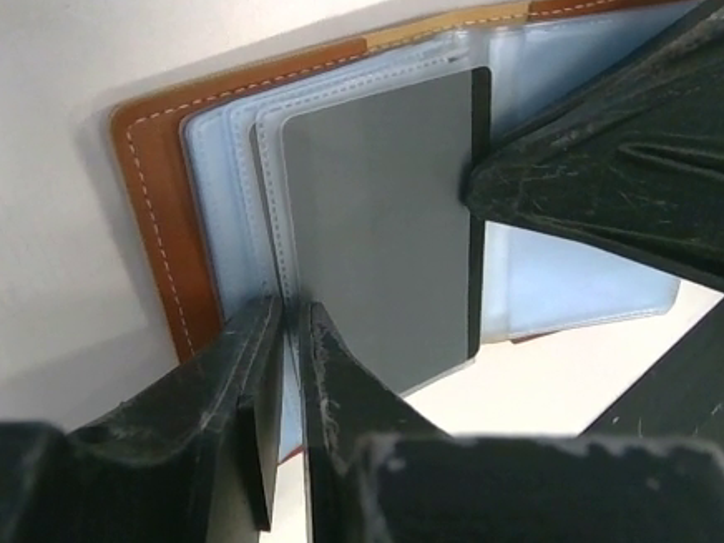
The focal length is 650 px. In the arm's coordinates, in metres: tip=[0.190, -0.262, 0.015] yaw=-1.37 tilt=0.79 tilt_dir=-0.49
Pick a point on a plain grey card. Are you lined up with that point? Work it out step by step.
Plain grey card: at (377, 163)
Where the gripper would land if it went straight down: (264, 292)
Error right in the picture ≈ 0.022 m
Error up in the picture ≈ 0.031 m
Picture right, in the arm's axes = (cos(yaw), sin(yaw)) = (cos(-1.37), sin(-1.37)) = (0.199, -0.980)
Picture up, in the arm's axes = (-sin(yaw), cos(yaw)) = (0.980, 0.199)
Move = error right · picture right + error up · picture up = 0.022 · (0.199, -0.980) + 0.031 · (0.980, 0.199) = (0.035, -0.015) m
Goal = tip + move = (0.190, -0.262) + (0.035, -0.015) = (0.225, -0.277) m
Length of the move = √(0.035² + (-0.015)²) = 0.038 m
Lined up (within 0.02 m)? 0.038 ≥ 0.02, so no
